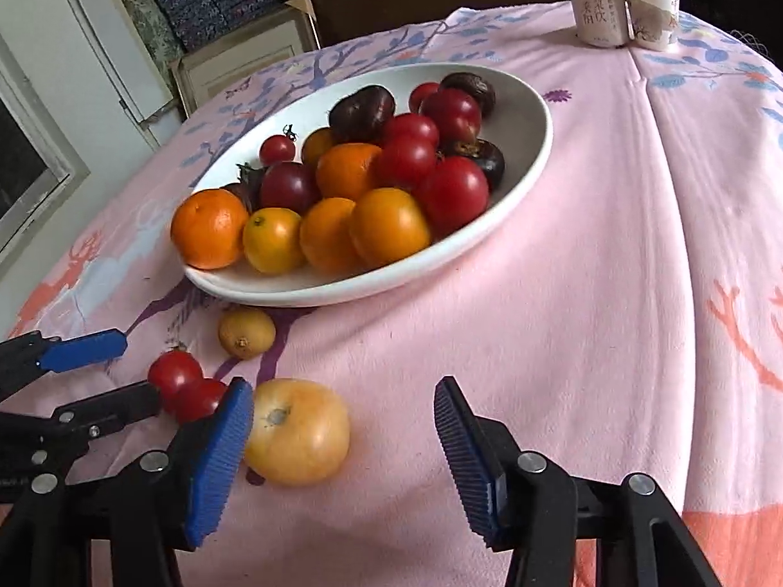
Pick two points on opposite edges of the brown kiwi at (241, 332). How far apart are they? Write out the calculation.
True span: about 3.0 cm
Opposite edges: (217, 328), (275, 339)
Span in pixels = sqrt((275 - 217)^2 + (339 - 328)^2) = 59 px
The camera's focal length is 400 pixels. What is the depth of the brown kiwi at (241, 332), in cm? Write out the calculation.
Depth = focal length * true span / span in pixels = 400 * 3.0 / 59 = 20.3 cm
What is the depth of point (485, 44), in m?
0.390
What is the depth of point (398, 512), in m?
0.121
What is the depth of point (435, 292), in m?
0.182
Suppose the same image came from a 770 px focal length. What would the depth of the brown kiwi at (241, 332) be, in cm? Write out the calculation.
Depth = focal length * true span / span in pixels = 770 * 3.0 / 59 = 39.2 cm
